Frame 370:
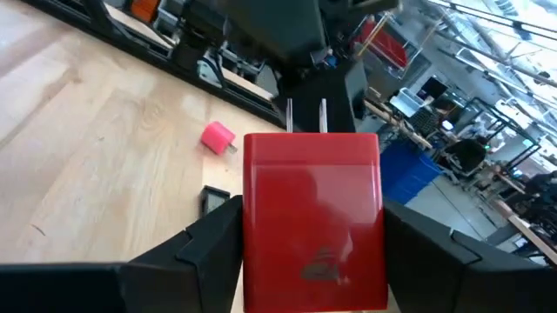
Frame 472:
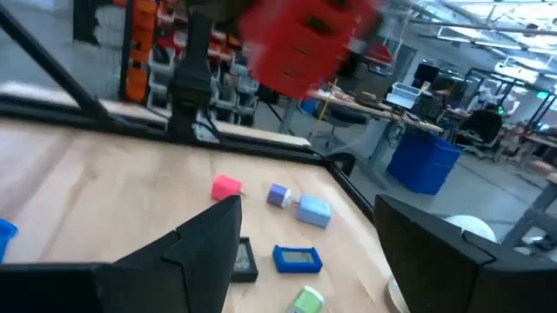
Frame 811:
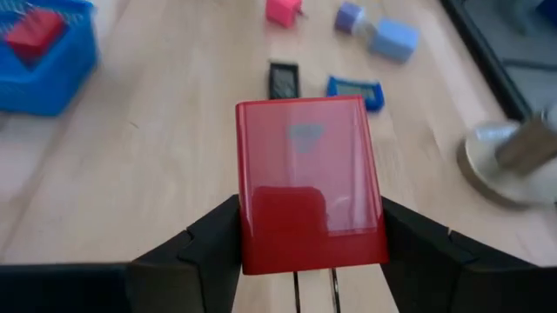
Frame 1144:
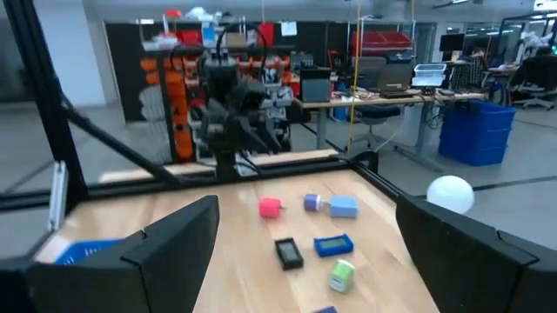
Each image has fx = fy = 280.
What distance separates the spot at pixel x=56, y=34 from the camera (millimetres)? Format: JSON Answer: {"estimate_mm": 4142}
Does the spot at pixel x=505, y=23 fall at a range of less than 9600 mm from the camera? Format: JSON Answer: {"estimate": true}
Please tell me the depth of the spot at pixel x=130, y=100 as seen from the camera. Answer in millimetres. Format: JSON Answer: {"estimate_mm": 4107}
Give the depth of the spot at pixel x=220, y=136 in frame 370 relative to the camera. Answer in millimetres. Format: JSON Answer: {"estimate_mm": 419}
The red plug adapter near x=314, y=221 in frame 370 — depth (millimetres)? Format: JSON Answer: {"estimate_mm": 82}
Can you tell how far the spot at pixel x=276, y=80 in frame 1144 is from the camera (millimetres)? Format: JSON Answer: {"estimate_mm": 2275}
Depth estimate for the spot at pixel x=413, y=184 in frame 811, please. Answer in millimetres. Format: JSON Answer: {"estimate_mm": 273}
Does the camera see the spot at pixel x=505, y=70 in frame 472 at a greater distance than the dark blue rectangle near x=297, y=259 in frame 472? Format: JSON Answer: {"estimate": true}
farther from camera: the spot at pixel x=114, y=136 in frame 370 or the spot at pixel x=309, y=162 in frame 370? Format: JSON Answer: {"estimate": "spot at pixel x=114, y=136 in frame 370"}
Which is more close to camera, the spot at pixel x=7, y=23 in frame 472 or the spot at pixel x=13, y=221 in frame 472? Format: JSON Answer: {"estimate": "spot at pixel x=13, y=221 in frame 472"}
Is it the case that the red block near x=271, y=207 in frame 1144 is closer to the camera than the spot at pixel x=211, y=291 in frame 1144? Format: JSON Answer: {"estimate": false}
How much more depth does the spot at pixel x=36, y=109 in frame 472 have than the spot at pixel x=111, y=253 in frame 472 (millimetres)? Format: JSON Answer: {"estimate_mm": 198}
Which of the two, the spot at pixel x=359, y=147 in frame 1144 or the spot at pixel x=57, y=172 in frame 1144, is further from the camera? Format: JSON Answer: {"estimate": "spot at pixel x=359, y=147 in frame 1144"}
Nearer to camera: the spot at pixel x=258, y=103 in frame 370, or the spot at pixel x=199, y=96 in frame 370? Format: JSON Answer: {"estimate": "spot at pixel x=199, y=96 in frame 370"}
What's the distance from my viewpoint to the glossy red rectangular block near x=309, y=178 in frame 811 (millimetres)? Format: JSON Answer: {"estimate_mm": 87}
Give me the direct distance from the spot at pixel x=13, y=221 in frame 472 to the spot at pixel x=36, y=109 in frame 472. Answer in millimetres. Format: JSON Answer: {"estimate_mm": 297}
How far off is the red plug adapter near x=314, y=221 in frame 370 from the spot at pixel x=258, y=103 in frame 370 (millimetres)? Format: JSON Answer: {"estimate_mm": 575}
